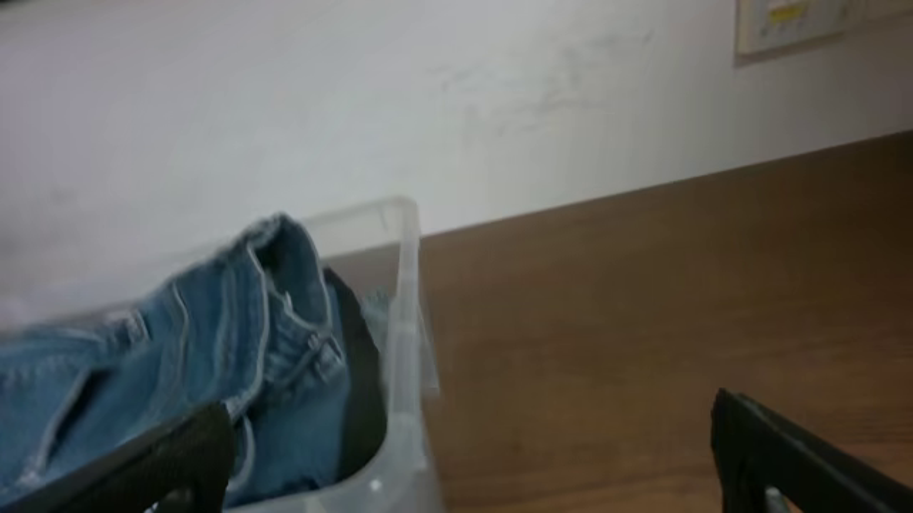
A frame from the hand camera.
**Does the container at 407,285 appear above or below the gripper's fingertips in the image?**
above

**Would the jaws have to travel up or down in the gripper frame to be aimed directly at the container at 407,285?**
down

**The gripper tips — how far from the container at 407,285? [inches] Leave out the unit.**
6.4

